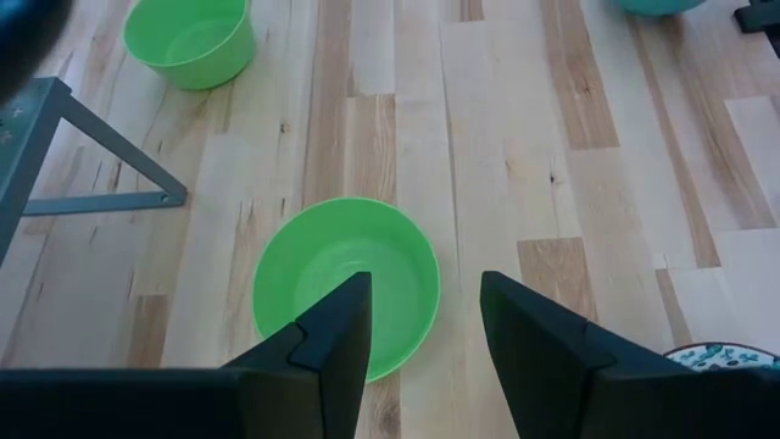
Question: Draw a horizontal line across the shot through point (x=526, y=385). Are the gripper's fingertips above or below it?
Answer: Above.

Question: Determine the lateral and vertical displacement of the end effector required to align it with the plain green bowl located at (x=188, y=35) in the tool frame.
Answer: Left: 8.9 in, up: 3.9 in.

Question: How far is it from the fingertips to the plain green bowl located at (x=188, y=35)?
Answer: Around 17.1 in.

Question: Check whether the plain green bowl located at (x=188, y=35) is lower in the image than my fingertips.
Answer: No.

